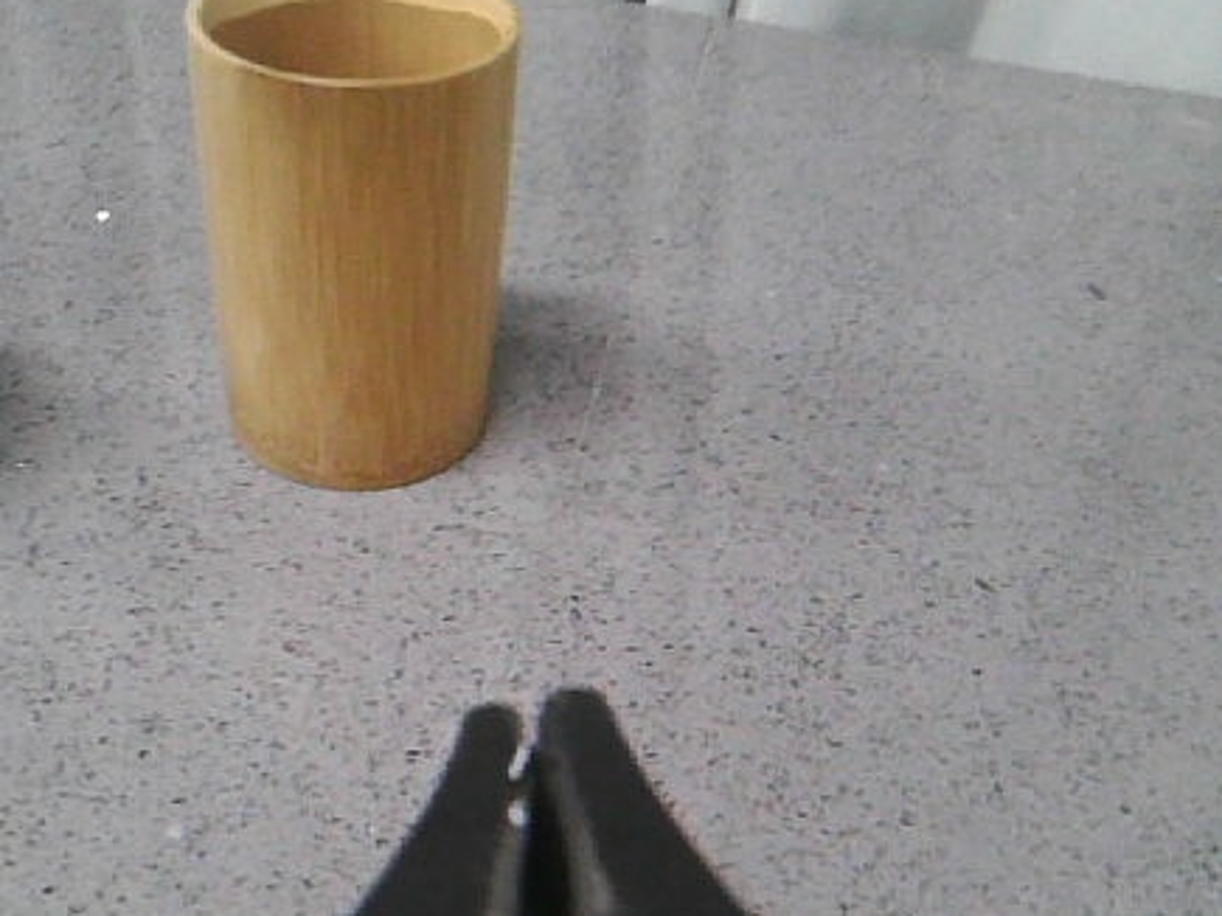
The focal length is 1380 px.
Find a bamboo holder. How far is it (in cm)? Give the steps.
Pixel: (358, 212)
Opposite edges: (209, 220), (504, 220)
Apparent span = 504 - 209 = 295 px
Actual span ≈ 7.6 cm
Distance from the camera = focal length * actual span / apparent span = 1380 * 7.6 / 295 = 35.6 cm
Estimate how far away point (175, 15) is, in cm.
62.7
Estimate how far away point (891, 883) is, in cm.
31.5
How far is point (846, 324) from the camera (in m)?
0.485
